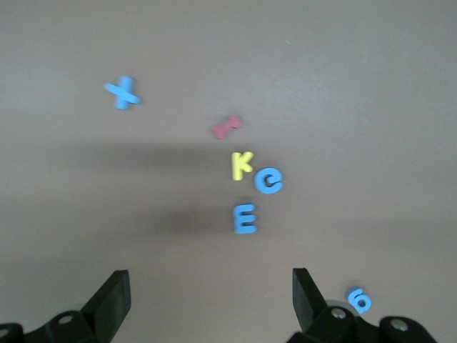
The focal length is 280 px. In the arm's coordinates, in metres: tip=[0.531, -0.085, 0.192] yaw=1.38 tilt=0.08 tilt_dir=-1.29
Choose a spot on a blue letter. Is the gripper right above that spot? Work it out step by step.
Blue letter: pixel (267, 179)
Spot straight below the gripper: (229, 199)
Error right in the image: about 0.046 m
Error up in the image: about 0.025 m
Image right, in the arm's axes = (cos(yaw), sin(yaw)) = (cos(1.38), sin(1.38)) = (0.190, 0.982)
Image up, in the arm's axes = (-sin(yaw), cos(yaw)) = (-0.982, 0.190)
Move = error right * image right + error up * image up = 0.046 * (0.190, 0.982) + 0.025 * (-0.982, 0.190) = (-0.016, 0.050) m
New position = tip + move = (0.531, -0.085) + (-0.016, 0.050) = (0.515, -0.035) m
Length of the move = sqrt((-0.016)^2 + 0.050^2) = 0.052 m
Lined up (within 0.02 m)? 0.052 >= 0.02, so no
